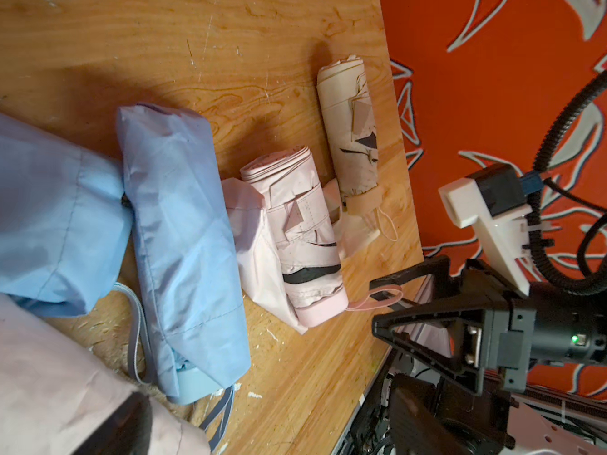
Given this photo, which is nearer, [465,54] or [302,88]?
[302,88]

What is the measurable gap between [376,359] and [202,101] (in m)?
0.401

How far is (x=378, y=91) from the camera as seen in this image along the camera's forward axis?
480 mm

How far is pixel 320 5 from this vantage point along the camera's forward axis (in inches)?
14.27

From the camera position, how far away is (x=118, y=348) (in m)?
0.180

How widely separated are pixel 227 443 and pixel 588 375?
713 millimetres

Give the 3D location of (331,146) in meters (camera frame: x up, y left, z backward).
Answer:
(0.087, -0.029, -0.358)

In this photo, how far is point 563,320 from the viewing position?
251mm

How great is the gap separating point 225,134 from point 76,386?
191 millimetres

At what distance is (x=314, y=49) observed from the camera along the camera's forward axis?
353 millimetres

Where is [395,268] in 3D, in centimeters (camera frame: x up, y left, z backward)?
(-6.3, -14.8, -52.3)

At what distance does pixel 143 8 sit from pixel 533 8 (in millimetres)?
529

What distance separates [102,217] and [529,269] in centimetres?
29.3

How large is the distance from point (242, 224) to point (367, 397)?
35.1cm

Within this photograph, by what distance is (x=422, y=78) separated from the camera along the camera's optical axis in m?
0.580

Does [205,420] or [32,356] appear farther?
[205,420]

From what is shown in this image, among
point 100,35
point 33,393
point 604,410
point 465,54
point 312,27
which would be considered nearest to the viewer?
point 33,393

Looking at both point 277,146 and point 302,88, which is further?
point 302,88

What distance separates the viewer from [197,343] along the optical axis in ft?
0.576

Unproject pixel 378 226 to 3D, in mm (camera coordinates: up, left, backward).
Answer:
(1, -98, -423)

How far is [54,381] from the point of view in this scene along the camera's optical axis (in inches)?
4.72

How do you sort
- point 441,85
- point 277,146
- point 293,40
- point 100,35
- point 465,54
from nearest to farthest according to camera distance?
point 100,35 → point 277,146 → point 293,40 → point 465,54 → point 441,85

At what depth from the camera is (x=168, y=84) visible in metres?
0.211
